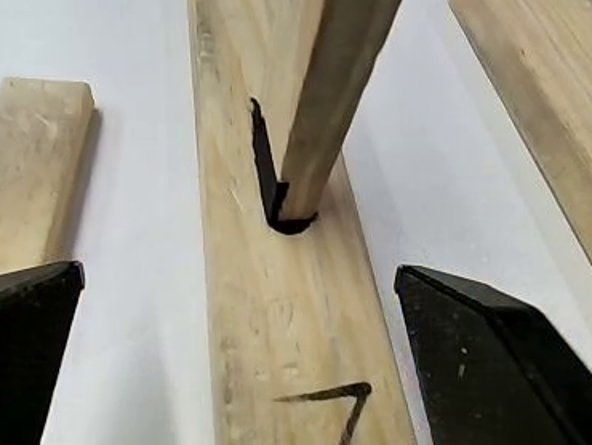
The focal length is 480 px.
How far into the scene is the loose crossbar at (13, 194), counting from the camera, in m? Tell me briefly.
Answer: Looks like 0.116 m.
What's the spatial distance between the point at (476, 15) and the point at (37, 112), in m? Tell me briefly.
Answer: Just about 0.154 m.
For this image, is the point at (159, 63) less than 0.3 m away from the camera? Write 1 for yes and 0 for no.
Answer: 1
